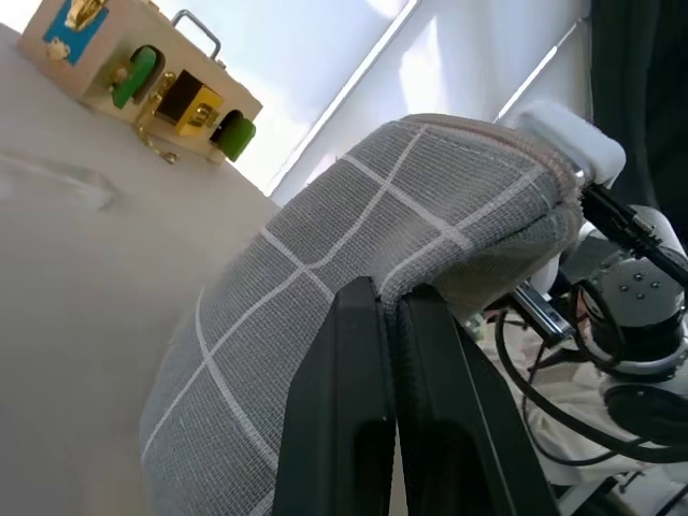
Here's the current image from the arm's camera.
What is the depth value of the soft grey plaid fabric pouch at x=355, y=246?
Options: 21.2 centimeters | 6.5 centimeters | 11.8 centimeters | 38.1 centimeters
11.8 centimeters

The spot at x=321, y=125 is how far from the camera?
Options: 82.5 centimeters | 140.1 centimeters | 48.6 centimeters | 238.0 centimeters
140.1 centimeters

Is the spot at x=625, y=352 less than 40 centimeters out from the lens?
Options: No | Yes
Yes

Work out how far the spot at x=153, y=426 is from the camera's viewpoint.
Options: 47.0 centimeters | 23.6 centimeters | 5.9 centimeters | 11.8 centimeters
11.8 centimeters

